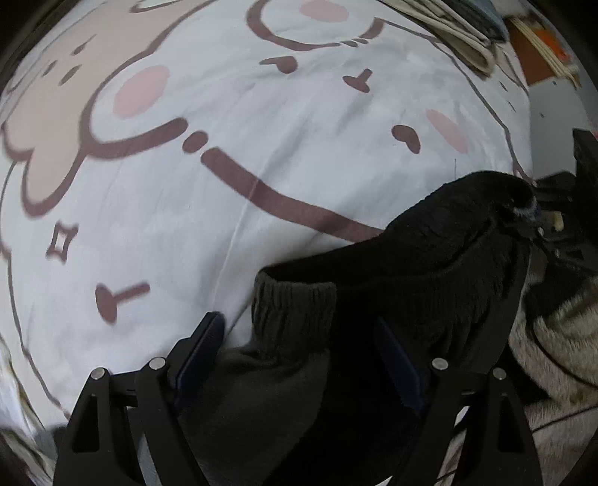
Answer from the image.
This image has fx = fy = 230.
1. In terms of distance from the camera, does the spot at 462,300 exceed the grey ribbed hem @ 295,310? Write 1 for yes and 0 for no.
1
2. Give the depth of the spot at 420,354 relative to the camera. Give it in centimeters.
7.2 cm
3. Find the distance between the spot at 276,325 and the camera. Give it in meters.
0.097 m
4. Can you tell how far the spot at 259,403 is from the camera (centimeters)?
8.8 cm
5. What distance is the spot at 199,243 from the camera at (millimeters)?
93 mm
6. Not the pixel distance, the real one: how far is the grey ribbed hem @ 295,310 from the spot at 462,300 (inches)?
4.4 in
